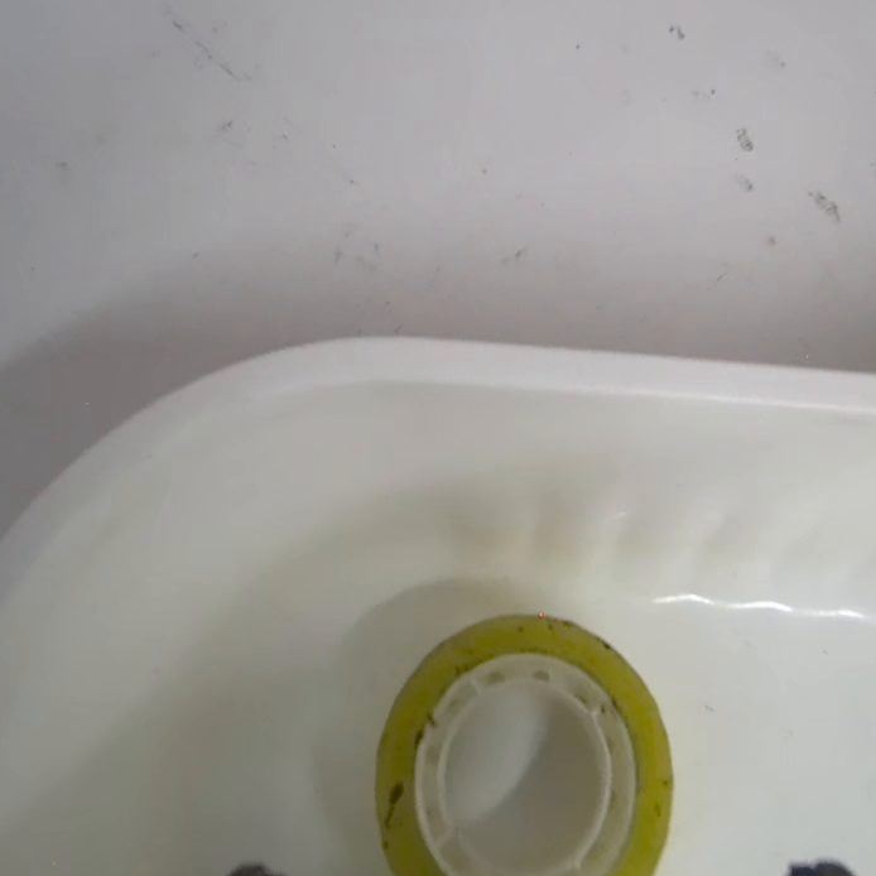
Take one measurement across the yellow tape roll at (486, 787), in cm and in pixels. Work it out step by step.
Actual size: about 4.8 cm
Edge pixels: (375, 787), (672, 787)
Size in pixels = 672 - 375 = 297 px
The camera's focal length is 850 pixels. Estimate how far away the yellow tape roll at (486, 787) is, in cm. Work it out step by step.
Distance = focal length * actual size / size in pixels = 850 * 4.8 / 297 = 13.7 cm
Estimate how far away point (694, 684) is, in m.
0.161
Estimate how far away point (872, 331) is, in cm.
19.3
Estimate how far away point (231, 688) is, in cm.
15.6
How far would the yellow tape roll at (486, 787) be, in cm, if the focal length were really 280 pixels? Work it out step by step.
Distance = focal length * actual size / size in pixels = 280 * 4.8 / 297 = 4.5 cm
